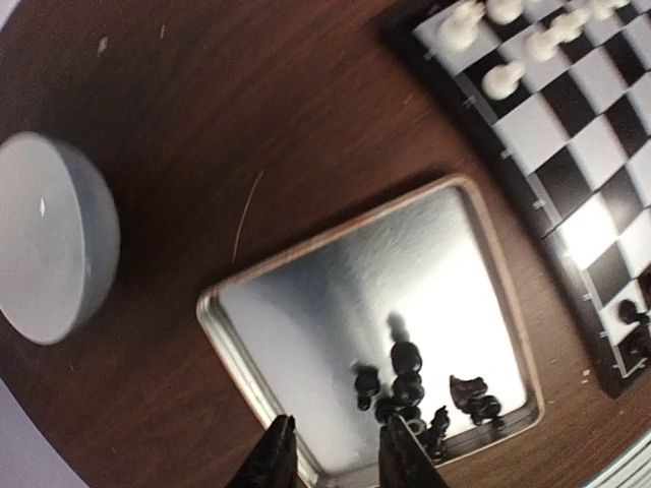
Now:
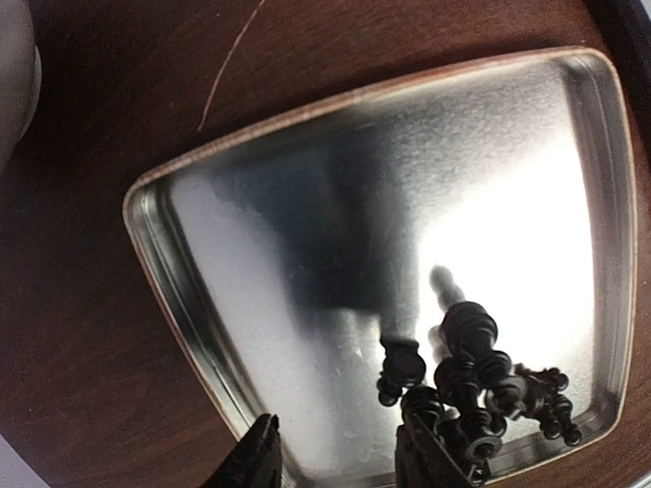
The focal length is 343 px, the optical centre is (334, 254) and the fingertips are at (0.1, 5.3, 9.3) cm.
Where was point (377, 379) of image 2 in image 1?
[356, 395]
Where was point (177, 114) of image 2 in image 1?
[217, 253]
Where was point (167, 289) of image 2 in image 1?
[225, 352]
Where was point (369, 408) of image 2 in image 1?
[354, 415]
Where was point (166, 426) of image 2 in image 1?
[225, 444]
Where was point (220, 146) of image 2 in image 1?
[247, 276]
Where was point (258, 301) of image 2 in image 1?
[280, 353]
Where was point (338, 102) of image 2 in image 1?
[312, 244]
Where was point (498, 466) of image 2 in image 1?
[461, 450]
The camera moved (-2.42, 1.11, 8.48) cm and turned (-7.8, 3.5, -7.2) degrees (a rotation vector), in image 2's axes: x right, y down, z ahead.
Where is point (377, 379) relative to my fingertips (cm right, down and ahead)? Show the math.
Same point in image 1: (356, 395)
Lens distortion: small
Corrected for the turn = (356, 395) rotated by (7.8, -3.5, 7.2) degrees = (320, 343)
Shift in x = 320 - 377 = -57 px
Pixels from centre = 320 - 334 = -14 px
Depth = (focal length × move right - pixels from centre × move ahead) / shift = (343 × (-2.42) - (-14) × 8.48) / (-57) = (-830.06 - (-118.72)) / (-57) = -711.34 / (-57) = 12.5 cm
Right of the camera ≈ 1.6 cm
Down from the camera ≈ 4.8 cm
From the fingertips = (right, down, depth) - fingertips = (1.6, 4.8, 12.5) - (0.1, 5.3, 9.3) = (1.5, -0.5, 3.2) cm
Between the fingers? no
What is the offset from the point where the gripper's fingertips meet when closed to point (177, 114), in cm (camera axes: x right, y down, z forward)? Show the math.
Same point in image 1: (217, 253)
Lens distortion: too large to triangulate
Depth ≈ 10.1 cm
Right of the camera ≈ -5.3 cm
Down from the camera ≈ -4.7 cm
From the fingertips = (right, down, depth) - fingertips = (-5.3, -4.7, 10.1) - (0.1, 5.3, 9.3) = (-5.4, -10.0, 0.8) cm
Between the fingers? no
